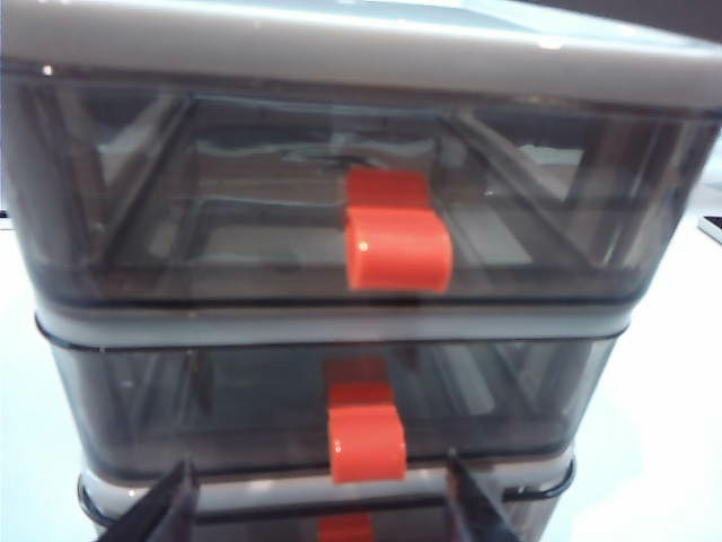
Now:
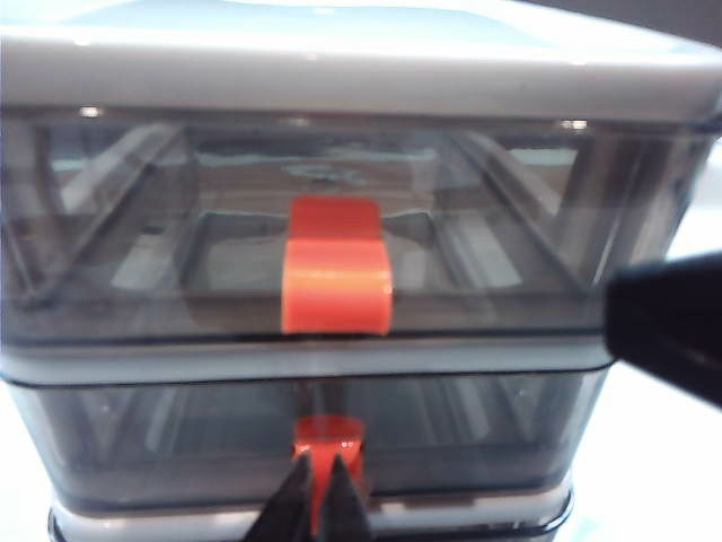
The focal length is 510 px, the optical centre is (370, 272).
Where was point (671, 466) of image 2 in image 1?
[660, 448]
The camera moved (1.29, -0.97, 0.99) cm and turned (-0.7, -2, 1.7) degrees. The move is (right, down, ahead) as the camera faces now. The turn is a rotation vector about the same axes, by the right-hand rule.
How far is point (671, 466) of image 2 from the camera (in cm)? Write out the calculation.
In image 1: (660, 448)
Lens distortion: small
With the camera's turn undone = (660, 448) rotated by (0.7, 2, -1.7) degrees = (688, 436)
Disparity in y = 436 - 466 = -30 px
Pixels from centre = 436 - 272 = 164 px
Depth = (focal length · move down - pixels from centre · move ahead) / disparity = (510 · (-0.97) - 164 · 0.99) / (-30) = (-494.7 - 162.36) / (-30) = -657.06 / (-30) = 21.9 cm
